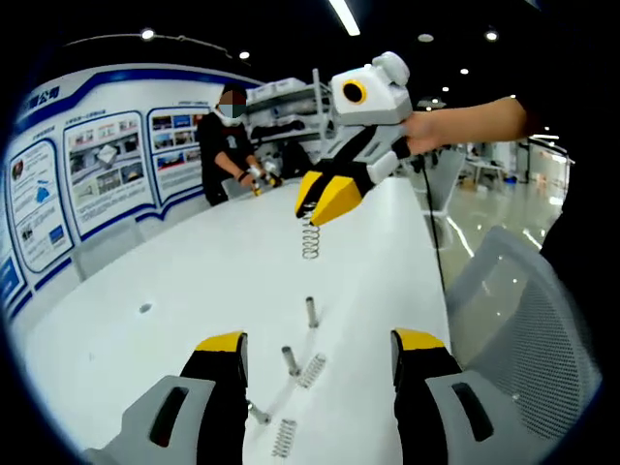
[request] Distance of the surface at <270, 324> from camera < 20 inches?
[reply] yep
[request] The surface at <150, 174> farther than the surface at <217, 252> by? In inches, please.
[reply] Estimated 38.6 inches.
[request] What's the distance between the pins at <311, 313> and the surface at <150, 174>? In inches, please.
[reply] My estimate is 89.7 inches.
